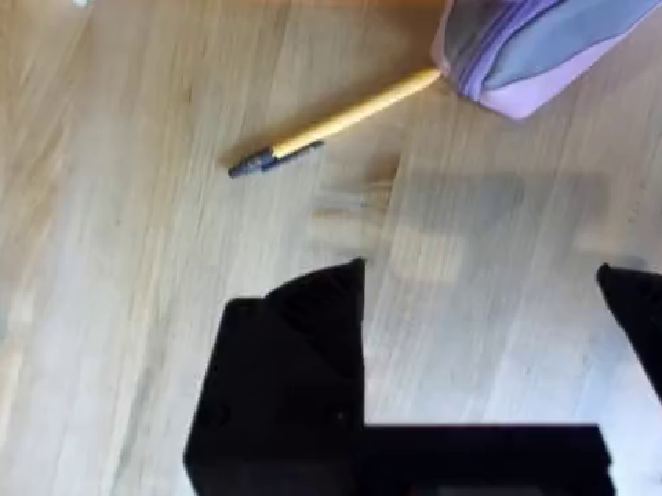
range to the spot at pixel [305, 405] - 11.6cm
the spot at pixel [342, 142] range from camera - 31.6cm
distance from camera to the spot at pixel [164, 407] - 35.2cm
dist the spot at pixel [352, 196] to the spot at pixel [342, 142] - 3.4cm
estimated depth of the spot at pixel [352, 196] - 31.5cm
